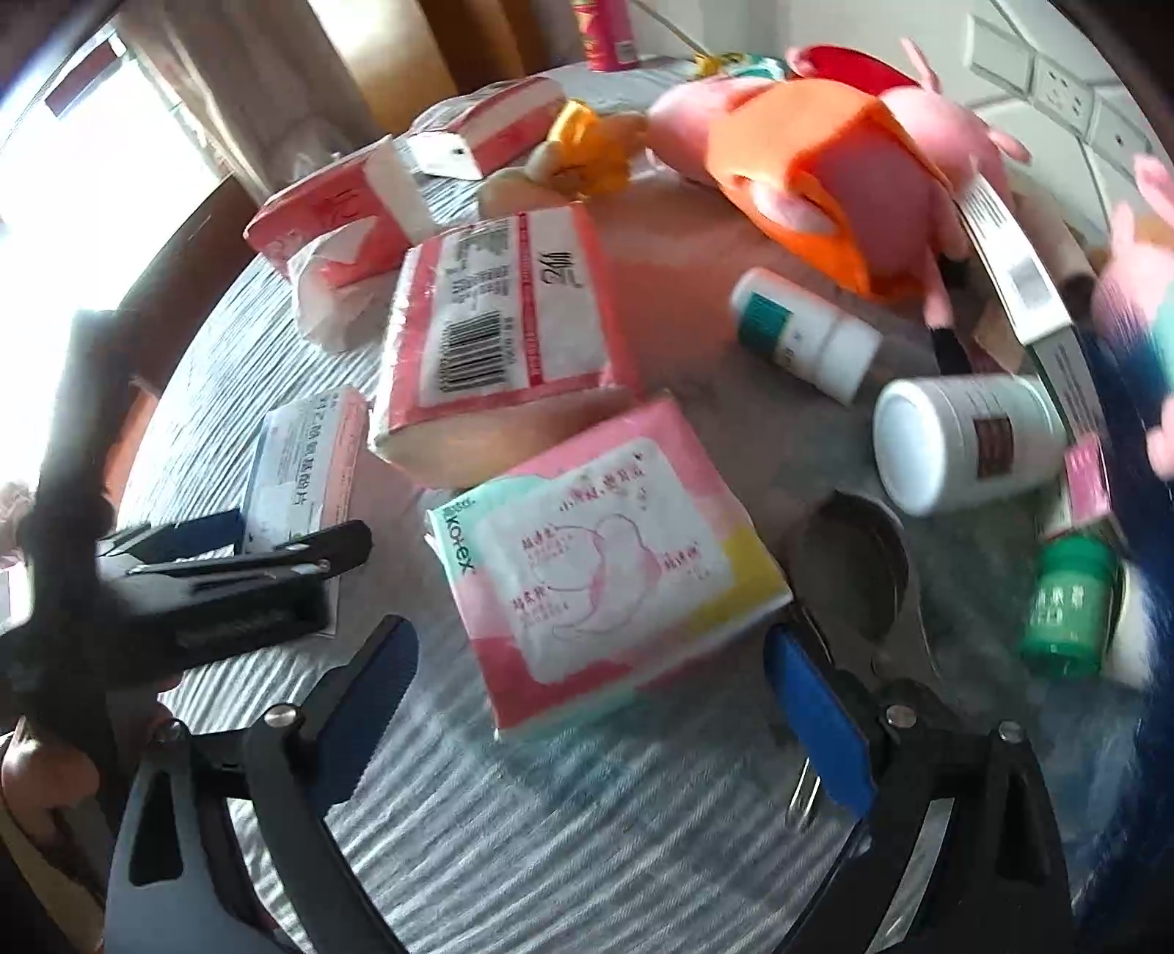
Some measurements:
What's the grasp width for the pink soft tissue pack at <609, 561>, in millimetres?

Close to 75 mm.

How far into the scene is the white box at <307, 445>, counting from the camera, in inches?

Maybe 7.3 in.

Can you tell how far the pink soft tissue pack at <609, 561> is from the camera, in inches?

Approximately 4.3 in.

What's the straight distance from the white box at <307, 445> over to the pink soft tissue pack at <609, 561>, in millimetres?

Around 164 mm, point to point.

